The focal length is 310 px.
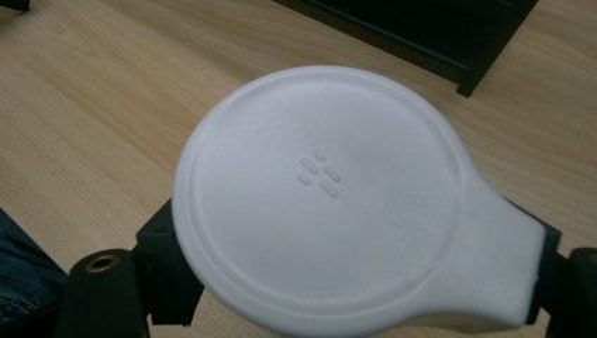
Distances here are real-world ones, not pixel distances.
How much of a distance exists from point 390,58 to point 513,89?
0.094 meters

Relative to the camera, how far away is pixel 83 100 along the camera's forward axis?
0.240m

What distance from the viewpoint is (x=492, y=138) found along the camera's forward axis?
0.694ft

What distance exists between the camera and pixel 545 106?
22.1 cm

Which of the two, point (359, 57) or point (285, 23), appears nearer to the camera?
point (359, 57)

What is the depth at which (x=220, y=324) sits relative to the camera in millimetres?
166

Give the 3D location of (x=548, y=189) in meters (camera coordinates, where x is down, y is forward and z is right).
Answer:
(0.013, 0.194, 0.160)

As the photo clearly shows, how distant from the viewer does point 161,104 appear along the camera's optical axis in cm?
23.5

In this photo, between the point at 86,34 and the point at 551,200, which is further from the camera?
the point at 86,34

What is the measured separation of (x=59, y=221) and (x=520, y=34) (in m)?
0.374

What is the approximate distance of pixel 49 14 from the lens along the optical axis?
28.8 centimetres

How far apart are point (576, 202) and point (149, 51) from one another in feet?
1.091

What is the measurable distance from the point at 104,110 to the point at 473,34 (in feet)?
0.956

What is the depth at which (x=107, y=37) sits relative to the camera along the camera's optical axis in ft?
0.889

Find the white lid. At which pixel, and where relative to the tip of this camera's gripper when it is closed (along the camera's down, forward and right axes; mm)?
(324, 190), offset (-3, -58, -4)

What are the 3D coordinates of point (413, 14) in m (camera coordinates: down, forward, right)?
(-0.127, 0.250, 0.095)

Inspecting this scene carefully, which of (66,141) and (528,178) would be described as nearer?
(528,178)

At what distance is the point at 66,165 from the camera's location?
0.215m
